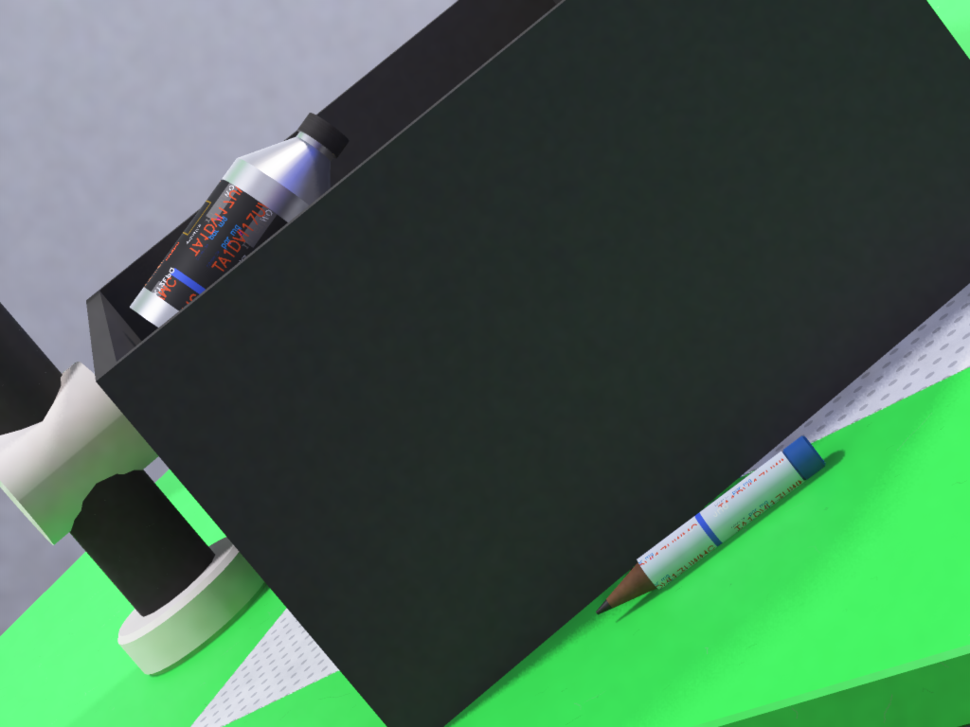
Query: Give me the direct distance from point [641, 520] to the marker at pixel [718, 522]. Round it. Write numbers in words.
Result: seven centimetres
Query: How far away does the marker at pixel [718, 522] sit from the point where this was shot? Round it. Write numbers in words.
Result: ninety-six centimetres
Query: From the camera's point of view, is point [800, 383] or point [22, 442] farther away?
Result: point [22, 442]
Query: Tell me the distance between point [705, 460] and point [22, 442]. Round it. Write numbers in words.
Result: sixty centimetres
Query: I'd like the distance from the camera to point [705, 460]. Round it. Write numbers in words.
Result: one hundred three centimetres
Query: If you stretched a string from point [730, 264] straight to point [473, 310], how long would it be? Round it. Write numbers in words.
Result: twelve centimetres
